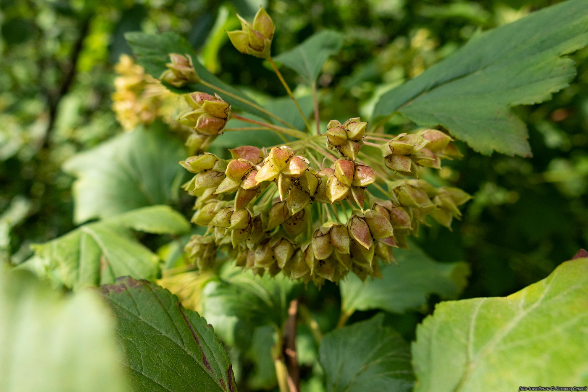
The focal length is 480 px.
Taking depth into account, the green leaf blade near [405, 283] and the seed pod cluster near [309, 210] are 4.5 cm apart.
Seen from the camera, the green leaf near [107, 249] lies at a depth of 10.9 cm.
From the lens, the green leaf blade near [405, 283] is about 12.0 cm away.
